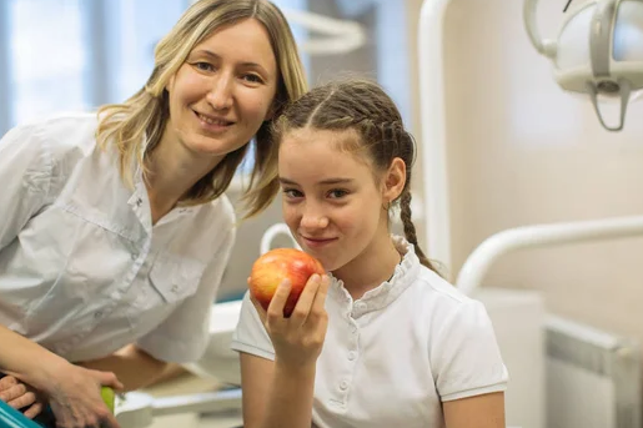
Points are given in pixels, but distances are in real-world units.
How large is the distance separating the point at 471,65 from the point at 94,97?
1.61 meters

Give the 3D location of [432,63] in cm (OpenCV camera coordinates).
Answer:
(20, -27, 132)

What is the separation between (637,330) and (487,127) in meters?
1.05

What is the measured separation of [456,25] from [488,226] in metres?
0.81

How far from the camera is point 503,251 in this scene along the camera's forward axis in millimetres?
1263

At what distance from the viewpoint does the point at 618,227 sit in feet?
4.44

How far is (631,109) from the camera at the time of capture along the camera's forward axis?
2015 millimetres

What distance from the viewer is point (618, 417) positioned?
2.09 metres

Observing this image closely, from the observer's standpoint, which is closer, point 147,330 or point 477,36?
point 147,330

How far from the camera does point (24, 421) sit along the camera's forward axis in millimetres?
735

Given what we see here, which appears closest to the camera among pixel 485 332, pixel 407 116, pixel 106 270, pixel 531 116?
pixel 485 332

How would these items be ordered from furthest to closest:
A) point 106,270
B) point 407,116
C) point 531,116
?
point 407,116, point 531,116, point 106,270

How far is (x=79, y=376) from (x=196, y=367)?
27.8 inches

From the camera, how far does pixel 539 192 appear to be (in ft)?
8.32

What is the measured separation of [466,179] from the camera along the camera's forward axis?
3.02 meters

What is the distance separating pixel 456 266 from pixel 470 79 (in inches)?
29.5

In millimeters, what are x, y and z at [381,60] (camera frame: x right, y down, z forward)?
(267, -685, 3292)

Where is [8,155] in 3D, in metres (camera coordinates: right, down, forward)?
(-0.49, -0.09, 1.14)

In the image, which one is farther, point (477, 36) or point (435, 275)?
point (477, 36)

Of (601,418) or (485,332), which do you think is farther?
(601,418)

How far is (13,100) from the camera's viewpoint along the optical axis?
10.2 ft

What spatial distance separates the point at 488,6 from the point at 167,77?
6.45 ft

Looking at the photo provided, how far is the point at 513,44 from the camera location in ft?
8.81
